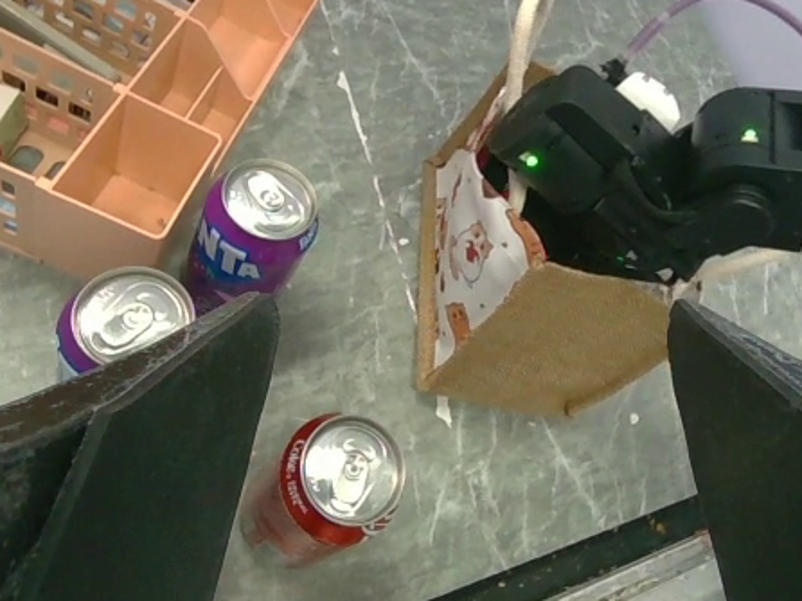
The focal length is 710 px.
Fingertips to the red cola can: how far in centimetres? 22.6
